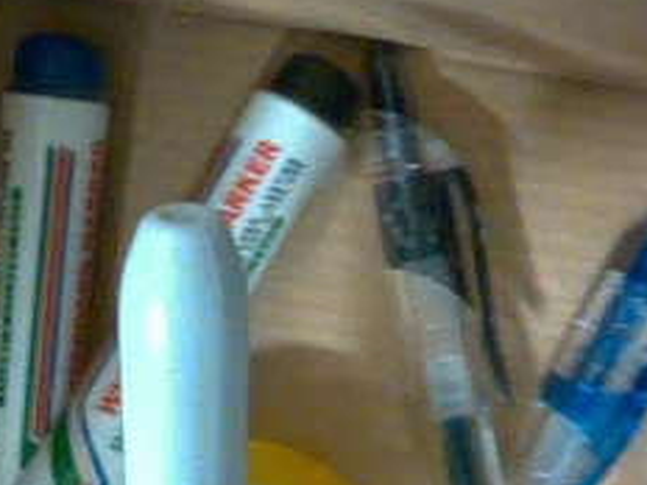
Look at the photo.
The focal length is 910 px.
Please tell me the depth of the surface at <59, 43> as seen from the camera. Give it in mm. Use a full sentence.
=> The surface at <59, 43> lies at roughly 129 mm from the camera.
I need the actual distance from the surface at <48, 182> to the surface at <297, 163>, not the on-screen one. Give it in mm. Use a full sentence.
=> The distance of the surface at <48, 182> from the surface at <297, 163> is about 37 mm.
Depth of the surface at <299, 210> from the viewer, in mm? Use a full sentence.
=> From the viewpoint of this photo, the surface at <299, 210> is 142 mm away.
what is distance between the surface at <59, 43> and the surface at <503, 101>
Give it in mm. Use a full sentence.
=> The 3D distance between the surface at <59, 43> and the surface at <503, 101> comes to 70 mm.
